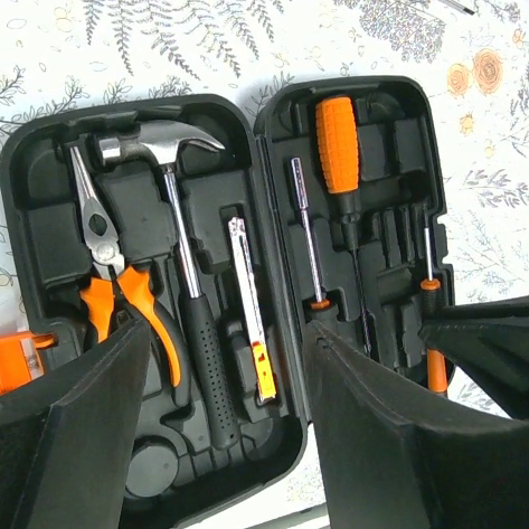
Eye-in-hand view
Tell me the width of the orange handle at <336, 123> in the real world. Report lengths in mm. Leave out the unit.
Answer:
26
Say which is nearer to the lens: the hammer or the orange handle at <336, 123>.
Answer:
hammer
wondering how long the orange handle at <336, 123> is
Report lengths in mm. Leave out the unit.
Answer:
61
